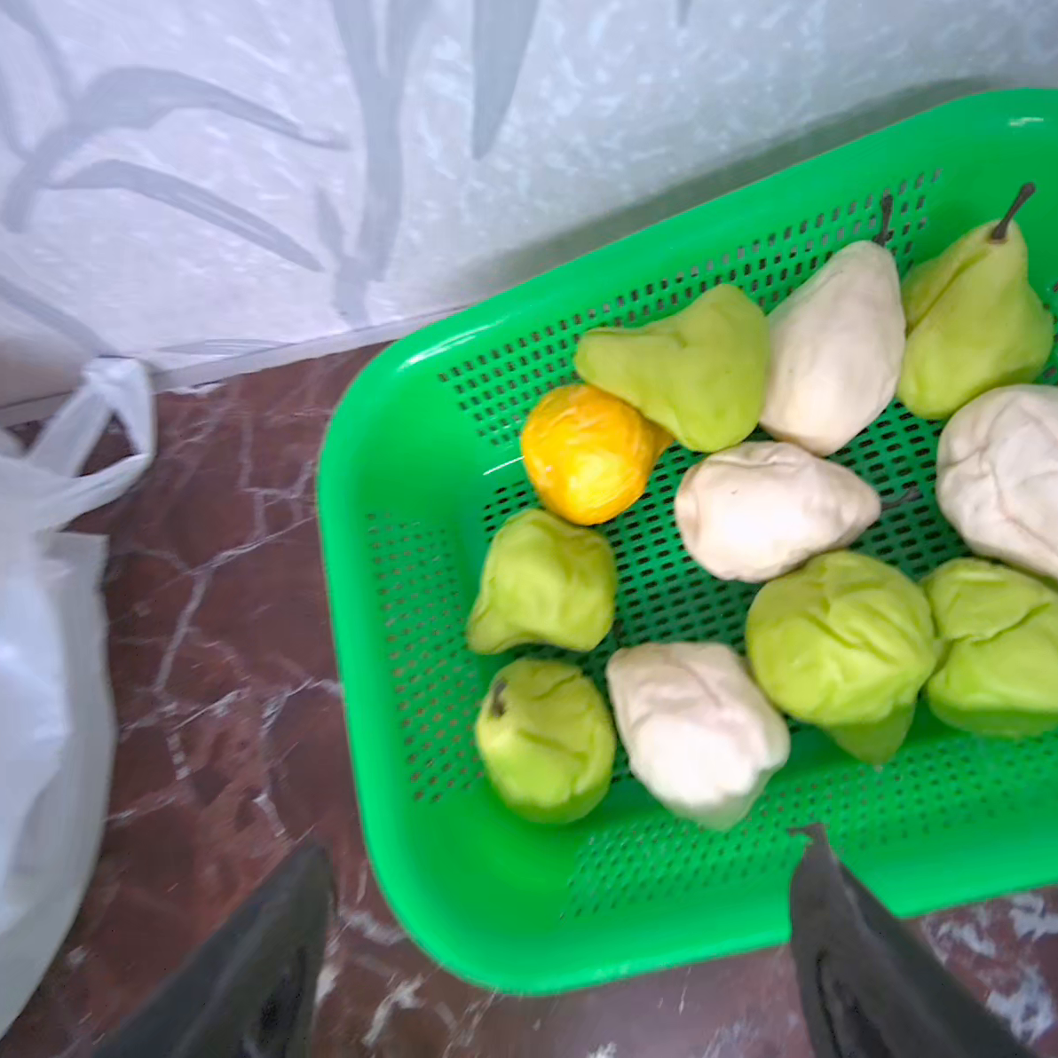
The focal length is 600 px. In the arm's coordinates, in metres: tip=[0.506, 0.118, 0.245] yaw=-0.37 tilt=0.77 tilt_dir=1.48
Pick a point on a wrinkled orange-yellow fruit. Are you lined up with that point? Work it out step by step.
Wrinkled orange-yellow fruit: at (595, 446)
Going straight down, the gripper lands at: (659, 771)
Error right in the picture: about -0.025 m
Error up in the picture: about 0.136 m
Picture right, in the arm's axes = (cos(yaw), sin(yaw)) = (cos(-0.37), sin(-0.37)) = (0.932, -0.362)
Picture up, in the arm's axes = (-sin(yaw), cos(yaw)) = (0.362, 0.932)
Move = error right * picture right + error up * picture up = -0.025 * (0.932, -0.362) + 0.136 * (0.362, 0.932) = (0.026, 0.136) m
Target = tip + move = (0.506, 0.118) + (0.026, 0.136) = (0.532, 0.254) m
Distance to move = sqrt(0.026^2 + 0.136^2) = 0.138 m
Lined up (within 0.02 m)? 0.138 >= 0.02, so no
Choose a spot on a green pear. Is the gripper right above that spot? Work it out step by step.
Green pear: at (979, 323)
Going straight down, the gripper lands at: (659, 771)
Error right in the picture: about 0.141 m
Error up in the picture: about 0.170 m
Picture right, in the arm's axes = (cos(yaw), sin(yaw)) = (cos(-0.37), sin(-0.37)) = (0.932, -0.362)
Picture up, in the arm's axes = (-sin(yaw), cos(yaw)) = (0.362, 0.932)
Move = error right * picture right + error up * picture up = 0.141 * (0.932, -0.362) + 0.170 * (0.362, 0.932) = (0.193, 0.107) m
Target = tip + move = (0.506, 0.118) + (0.193, 0.107) = (0.699, 0.225) m
Distance to move = sqrt(0.193^2 + 0.107^2) = 0.221 m
Lined up (within 0.02 m)? 0.221 >= 0.02, so no
